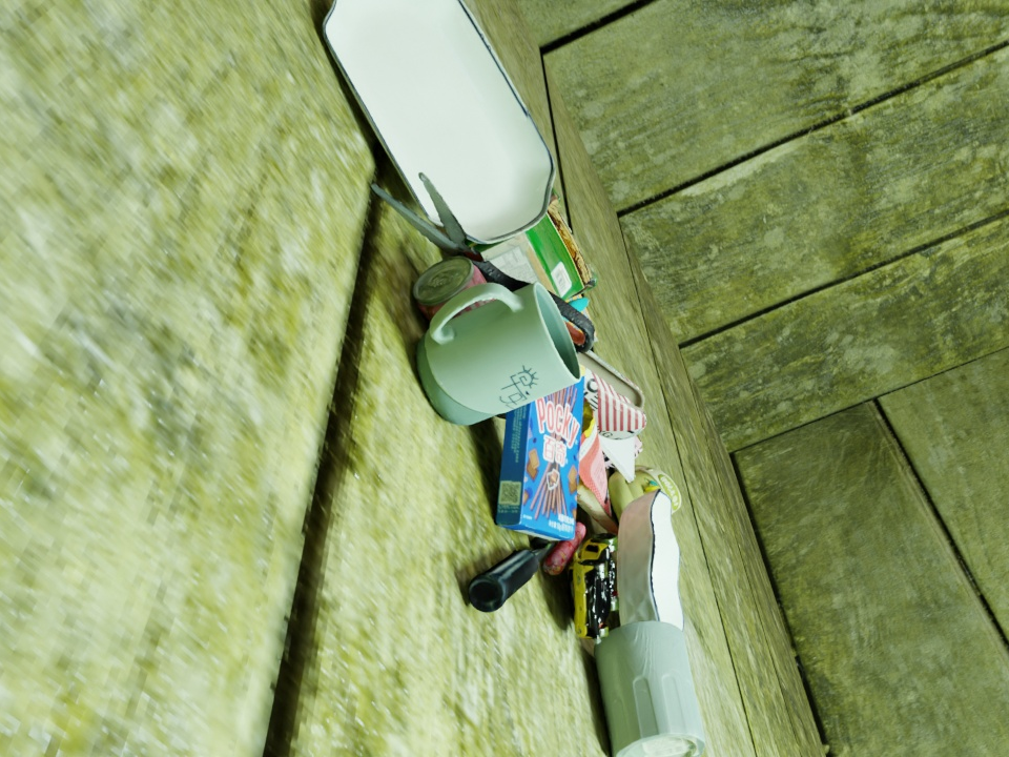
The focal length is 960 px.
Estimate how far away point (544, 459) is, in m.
0.793
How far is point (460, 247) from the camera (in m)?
0.816
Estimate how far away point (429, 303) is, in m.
0.788
